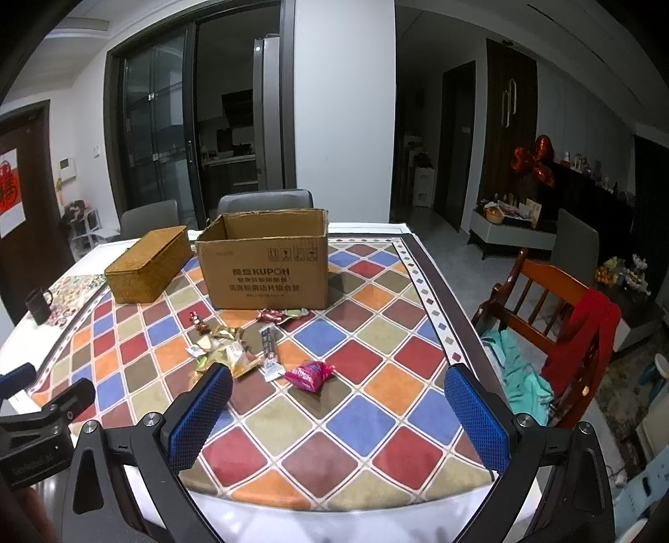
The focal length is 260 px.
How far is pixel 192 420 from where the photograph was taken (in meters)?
0.069

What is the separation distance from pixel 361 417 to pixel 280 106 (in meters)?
1.623

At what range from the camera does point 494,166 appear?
2000 millimetres

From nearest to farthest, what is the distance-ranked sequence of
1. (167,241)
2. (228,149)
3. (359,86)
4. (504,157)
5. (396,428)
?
(396,428), (167,241), (359,86), (504,157), (228,149)

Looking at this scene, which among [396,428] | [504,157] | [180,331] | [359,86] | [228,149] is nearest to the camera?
[396,428]

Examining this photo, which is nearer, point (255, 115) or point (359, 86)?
point (359, 86)

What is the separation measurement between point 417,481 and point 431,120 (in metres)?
4.012

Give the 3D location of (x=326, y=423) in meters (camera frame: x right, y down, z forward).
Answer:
(-0.015, 0.171, 0.293)

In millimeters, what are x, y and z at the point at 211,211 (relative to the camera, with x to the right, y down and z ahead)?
(-1799, -1078, 3229)

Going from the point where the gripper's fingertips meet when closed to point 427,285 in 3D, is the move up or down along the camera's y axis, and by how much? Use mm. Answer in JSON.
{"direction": "up", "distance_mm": 40}

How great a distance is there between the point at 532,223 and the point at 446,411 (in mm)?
2589

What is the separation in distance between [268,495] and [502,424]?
0.268 metres

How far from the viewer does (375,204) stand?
156.9 cm

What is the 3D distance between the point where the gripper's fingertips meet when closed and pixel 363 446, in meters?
0.206

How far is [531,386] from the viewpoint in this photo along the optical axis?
18.89 inches

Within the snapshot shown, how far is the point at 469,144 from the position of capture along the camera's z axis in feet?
7.380

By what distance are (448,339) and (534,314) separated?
1.256 feet

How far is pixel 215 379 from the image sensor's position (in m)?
0.092

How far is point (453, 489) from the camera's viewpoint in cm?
20.3

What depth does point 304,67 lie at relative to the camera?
3.481 feet

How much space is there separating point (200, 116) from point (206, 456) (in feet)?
13.386

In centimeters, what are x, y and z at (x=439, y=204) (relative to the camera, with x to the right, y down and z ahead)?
(140.9, -115.4, 327.5)

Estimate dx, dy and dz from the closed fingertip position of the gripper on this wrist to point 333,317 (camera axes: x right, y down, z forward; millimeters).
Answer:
(-9, 17, 333)

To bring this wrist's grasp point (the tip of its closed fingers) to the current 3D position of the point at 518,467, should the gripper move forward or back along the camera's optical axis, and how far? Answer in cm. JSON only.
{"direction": "back", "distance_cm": 8.7}

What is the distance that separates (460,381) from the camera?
0.091 m

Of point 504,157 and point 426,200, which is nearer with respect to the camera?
point 504,157

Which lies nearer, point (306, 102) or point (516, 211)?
point (306, 102)
